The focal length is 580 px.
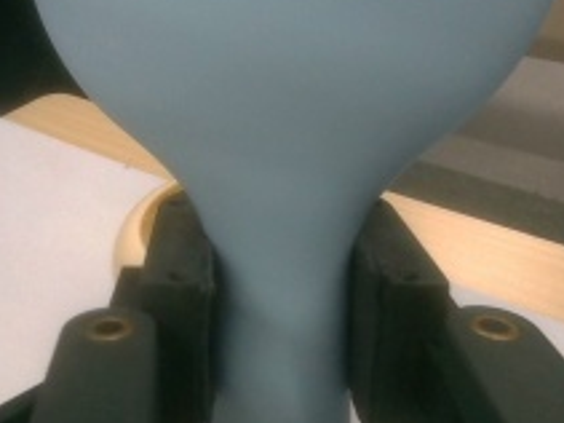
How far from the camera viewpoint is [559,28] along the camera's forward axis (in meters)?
1.41

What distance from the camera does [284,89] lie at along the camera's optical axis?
6.4 cm

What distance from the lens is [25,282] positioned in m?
0.34

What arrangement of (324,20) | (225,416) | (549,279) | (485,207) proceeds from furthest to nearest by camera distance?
(485,207) > (549,279) > (225,416) > (324,20)

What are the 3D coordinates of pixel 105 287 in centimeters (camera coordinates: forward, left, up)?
(34.3, 10.7, -4.6)

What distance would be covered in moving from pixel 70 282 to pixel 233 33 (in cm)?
31.8

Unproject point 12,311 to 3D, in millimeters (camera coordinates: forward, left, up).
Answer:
(325, 158, -59)

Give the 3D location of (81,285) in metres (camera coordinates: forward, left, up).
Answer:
(0.345, 0.123, -0.045)

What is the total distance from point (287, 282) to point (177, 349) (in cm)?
1.7

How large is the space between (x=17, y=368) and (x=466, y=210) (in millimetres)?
1368

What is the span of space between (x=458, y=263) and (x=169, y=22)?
364mm

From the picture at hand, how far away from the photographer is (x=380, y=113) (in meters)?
0.07

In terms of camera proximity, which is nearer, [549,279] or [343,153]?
[343,153]

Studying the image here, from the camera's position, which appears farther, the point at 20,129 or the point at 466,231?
the point at 20,129

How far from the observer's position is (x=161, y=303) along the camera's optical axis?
0.07 meters

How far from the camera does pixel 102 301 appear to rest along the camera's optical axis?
335 mm

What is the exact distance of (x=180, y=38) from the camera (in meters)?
0.06

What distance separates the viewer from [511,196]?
157.7cm

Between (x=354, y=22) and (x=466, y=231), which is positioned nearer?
(x=354, y=22)

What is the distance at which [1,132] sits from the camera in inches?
19.20

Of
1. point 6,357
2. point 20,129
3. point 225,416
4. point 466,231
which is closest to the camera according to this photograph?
point 225,416
